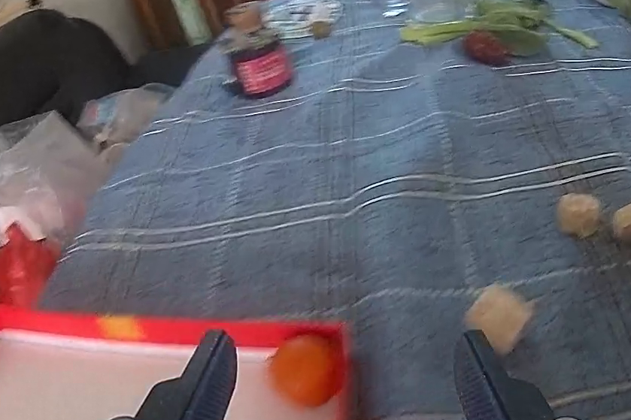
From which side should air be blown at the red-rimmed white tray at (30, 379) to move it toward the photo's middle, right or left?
Left
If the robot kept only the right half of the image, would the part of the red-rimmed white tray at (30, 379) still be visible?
No
